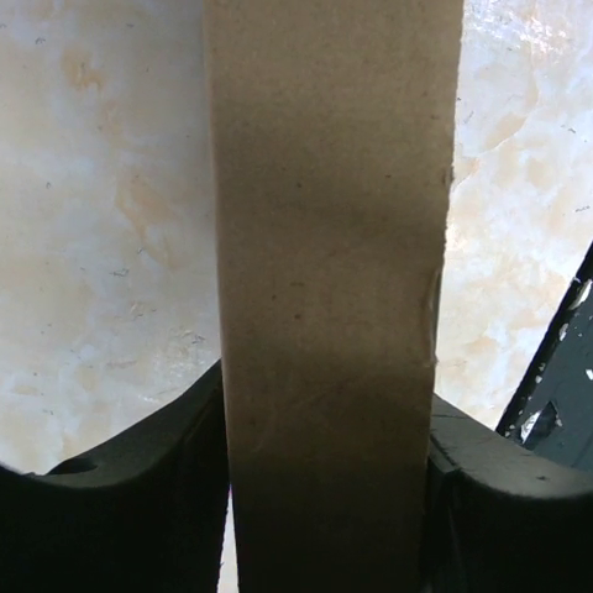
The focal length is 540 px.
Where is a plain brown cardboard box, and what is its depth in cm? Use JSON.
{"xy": [332, 71], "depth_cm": 7.0}
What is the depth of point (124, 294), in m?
0.208
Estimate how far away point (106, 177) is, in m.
0.194
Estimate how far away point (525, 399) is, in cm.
24.2
